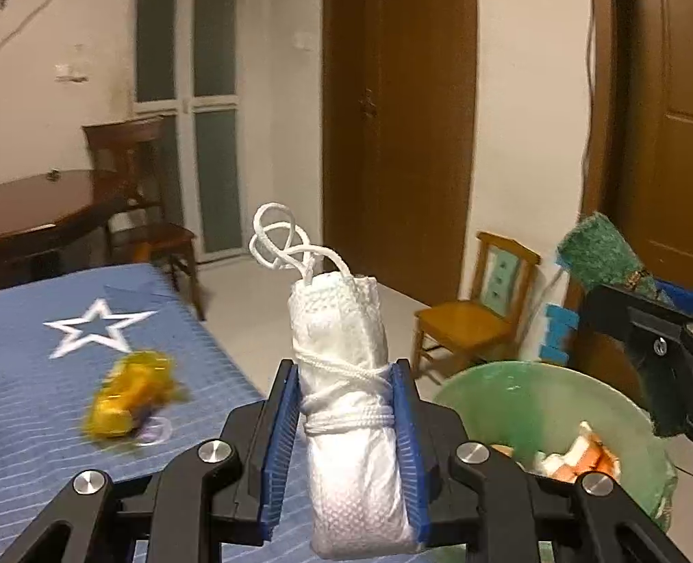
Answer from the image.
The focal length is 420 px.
**Which one is less deep in the scene, the spot at column 7, row 363 or the spot at column 153, row 37?
[A] the spot at column 153, row 37 [B] the spot at column 7, row 363**
B

**farther from camera: the spot at column 675, row 303 than the spot at column 349, row 155?
[A] Yes [B] No**
B

**How far off is the spot at column 388, row 210 from whoever took this picture?
[A] 2.0 meters [B] 3.6 meters [C] 6.2 meters**
A

**Which has the larger depth value, the spot at column 66, row 192 or the spot at column 46, row 68?
[A] the spot at column 66, row 192 [B] the spot at column 46, row 68**
B

**If I drew a straight line from the spot at column 7, row 363 to the spot at column 675, row 303, how long would it be?
[A] 0.6 meters [B] 0.3 meters [C] 0.2 meters**
A

